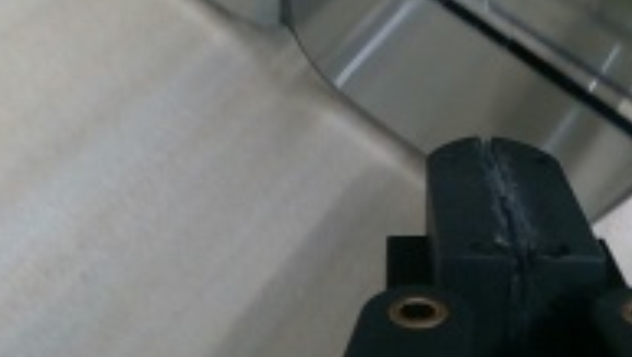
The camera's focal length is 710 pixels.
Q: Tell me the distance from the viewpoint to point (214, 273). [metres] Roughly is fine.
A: 0.12m
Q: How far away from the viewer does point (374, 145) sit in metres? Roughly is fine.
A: 0.13m
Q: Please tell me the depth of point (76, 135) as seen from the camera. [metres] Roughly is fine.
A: 0.13m
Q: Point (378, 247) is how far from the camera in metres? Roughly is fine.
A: 0.12m
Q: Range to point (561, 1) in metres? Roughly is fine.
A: 0.14m
